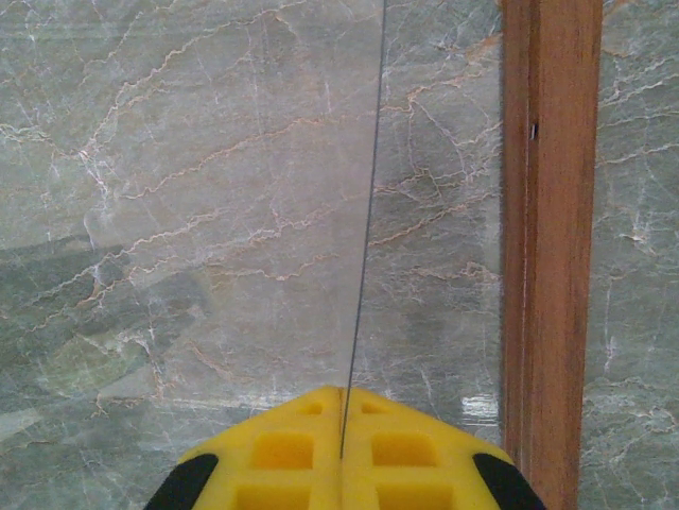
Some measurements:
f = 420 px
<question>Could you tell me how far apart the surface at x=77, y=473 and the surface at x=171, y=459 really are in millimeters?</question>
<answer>About 49 mm apart.</answer>
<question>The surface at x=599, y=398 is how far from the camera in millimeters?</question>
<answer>It's about 142 mm away.</answer>
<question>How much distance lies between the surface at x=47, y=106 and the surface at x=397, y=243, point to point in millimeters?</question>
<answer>I get 136 mm.</answer>
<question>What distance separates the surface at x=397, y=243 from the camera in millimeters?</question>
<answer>Approximately 141 mm.</answer>
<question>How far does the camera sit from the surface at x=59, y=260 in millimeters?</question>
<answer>163 mm or so.</answer>
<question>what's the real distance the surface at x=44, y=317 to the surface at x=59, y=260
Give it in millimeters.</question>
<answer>My estimate is 27 mm.</answer>
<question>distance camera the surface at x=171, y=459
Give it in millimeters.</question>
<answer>The depth is 177 mm.</answer>
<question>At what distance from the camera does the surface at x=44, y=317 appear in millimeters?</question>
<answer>Somewhere near 170 mm.</answer>
